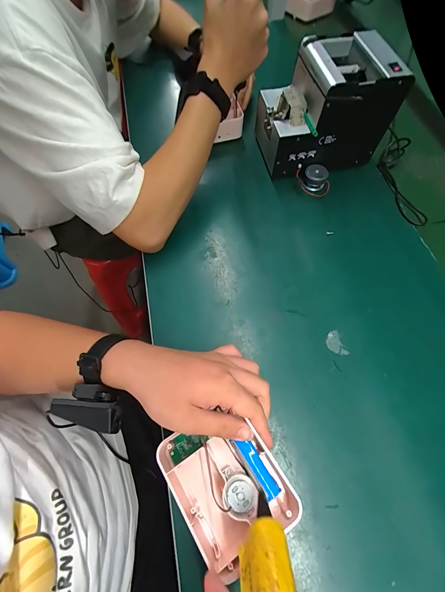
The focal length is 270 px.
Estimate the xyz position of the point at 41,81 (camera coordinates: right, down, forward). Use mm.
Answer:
(-189, -224, 279)

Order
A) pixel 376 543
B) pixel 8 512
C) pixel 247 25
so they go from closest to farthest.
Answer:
pixel 8 512 → pixel 376 543 → pixel 247 25

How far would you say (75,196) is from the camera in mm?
335

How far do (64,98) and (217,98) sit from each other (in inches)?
7.31

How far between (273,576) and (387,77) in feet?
1.787

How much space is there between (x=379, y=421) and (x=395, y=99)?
441 mm

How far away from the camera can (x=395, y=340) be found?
35.0cm

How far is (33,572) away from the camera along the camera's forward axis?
25.6 centimetres

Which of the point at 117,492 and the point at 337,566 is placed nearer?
the point at 337,566

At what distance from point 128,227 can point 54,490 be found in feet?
1.054

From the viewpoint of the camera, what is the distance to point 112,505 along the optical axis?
358 millimetres

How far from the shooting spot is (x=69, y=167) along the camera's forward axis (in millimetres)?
312

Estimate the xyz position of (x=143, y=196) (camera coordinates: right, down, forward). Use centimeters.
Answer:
(-9.9, -12.5, 33.4)

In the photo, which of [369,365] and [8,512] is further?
[369,365]

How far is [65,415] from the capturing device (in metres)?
0.269

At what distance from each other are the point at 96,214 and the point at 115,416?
0.807ft

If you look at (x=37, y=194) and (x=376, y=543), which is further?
(x=37, y=194)

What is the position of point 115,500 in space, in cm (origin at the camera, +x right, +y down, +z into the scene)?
(-14.5, 27.9, 36.3)

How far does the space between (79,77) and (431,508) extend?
59.9 cm

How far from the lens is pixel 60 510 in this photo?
0.971 feet

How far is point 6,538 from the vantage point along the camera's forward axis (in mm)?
237

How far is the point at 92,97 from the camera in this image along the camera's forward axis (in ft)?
1.030

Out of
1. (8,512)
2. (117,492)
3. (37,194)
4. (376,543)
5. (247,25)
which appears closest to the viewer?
(8,512)
